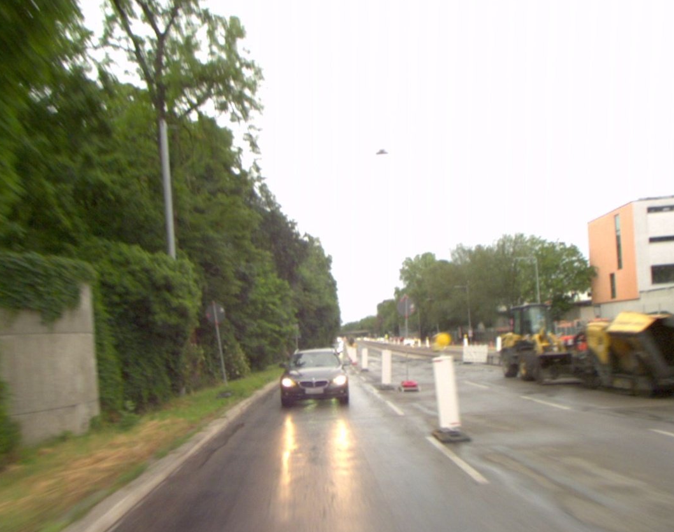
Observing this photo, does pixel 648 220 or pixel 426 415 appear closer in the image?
pixel 426 415

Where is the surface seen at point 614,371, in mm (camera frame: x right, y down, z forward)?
(7097, 2817, 15230)

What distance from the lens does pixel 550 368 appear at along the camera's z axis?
1854 centimetres

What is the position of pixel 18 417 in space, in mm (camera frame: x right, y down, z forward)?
(-5994, 2826, 10214)

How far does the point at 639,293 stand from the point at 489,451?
61.9m

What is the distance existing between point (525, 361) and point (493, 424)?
10240 millimetres

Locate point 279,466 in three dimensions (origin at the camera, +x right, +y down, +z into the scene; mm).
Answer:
(-812, 2781, 7662)

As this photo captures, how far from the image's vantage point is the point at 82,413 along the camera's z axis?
11600mm

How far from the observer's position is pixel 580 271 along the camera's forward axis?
7189 centimetres

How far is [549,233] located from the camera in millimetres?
75662

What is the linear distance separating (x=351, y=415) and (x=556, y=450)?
5.07 m

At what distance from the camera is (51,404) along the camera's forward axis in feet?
35.4

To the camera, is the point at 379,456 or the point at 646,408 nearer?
the point at 379,456

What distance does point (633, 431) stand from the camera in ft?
31.0

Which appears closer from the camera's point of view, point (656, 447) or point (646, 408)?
point (656, 447)

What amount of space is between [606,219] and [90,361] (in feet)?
225

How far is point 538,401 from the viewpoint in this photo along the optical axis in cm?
1384

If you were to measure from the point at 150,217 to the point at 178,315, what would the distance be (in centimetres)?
869

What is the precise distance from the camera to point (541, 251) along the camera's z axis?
2857 inches

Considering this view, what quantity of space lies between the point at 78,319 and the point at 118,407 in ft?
9.02

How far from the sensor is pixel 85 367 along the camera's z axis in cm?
1191

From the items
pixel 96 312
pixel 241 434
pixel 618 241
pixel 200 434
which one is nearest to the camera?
pixel 200 434

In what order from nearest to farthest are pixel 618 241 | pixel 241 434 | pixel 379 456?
pixel 379 456 < pixel 241 434 < pixel 618 241
